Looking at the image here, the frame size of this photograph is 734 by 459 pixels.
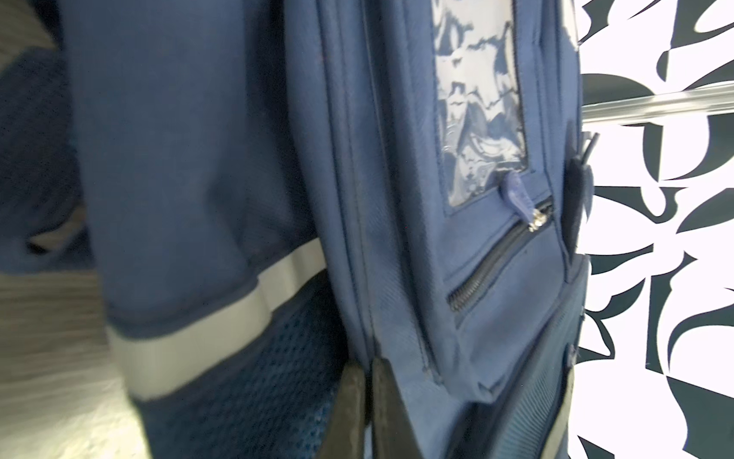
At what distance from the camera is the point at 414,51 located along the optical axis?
0.250 feet

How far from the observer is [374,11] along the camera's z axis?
71mm

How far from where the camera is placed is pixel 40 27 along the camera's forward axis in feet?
0.231

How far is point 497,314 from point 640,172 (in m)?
0.702

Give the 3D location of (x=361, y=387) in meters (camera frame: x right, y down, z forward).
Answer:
(-0.002, 0.039, 0.079)

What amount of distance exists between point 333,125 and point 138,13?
1.62 inches

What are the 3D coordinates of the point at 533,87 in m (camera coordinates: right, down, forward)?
(0.103, -0.082, 0.176)

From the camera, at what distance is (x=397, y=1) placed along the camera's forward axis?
0.071m

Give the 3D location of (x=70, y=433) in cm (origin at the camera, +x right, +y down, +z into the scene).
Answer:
(-9.0, 5.8, 8.9)

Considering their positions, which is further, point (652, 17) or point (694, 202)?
point (694, 202)

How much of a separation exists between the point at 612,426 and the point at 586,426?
0.043m

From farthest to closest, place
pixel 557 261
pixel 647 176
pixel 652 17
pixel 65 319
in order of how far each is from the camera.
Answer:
pixel 647 176 > pixel 652 17 > pixel 557 261 > pixel 65 319

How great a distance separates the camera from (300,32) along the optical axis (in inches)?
2.51

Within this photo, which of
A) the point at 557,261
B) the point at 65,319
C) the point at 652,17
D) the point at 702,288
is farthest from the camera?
the point at 702,288

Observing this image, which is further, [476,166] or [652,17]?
[652,17]

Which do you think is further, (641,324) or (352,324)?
(641,324)

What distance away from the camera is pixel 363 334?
0.091 metres

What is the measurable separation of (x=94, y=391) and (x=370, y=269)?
9.5 cm

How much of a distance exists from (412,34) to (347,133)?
31mm

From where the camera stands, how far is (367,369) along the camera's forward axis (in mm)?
90

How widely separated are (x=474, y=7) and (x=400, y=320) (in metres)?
0.127

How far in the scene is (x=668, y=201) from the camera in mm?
568

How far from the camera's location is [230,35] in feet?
0.193
